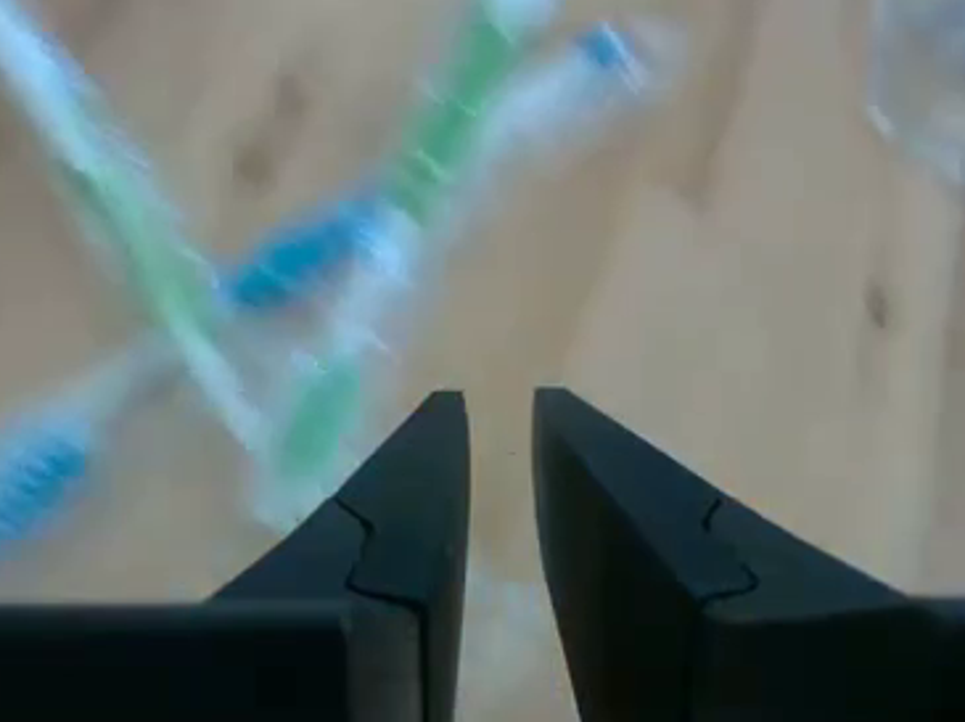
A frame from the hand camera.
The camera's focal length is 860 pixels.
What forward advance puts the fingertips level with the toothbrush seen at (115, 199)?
The toothbrush seen at (115, 199): 5.5 centimeters.

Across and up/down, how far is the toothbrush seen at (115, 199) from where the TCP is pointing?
I'd say 6.8 centimeters to the left and 1.2 centimeters up.

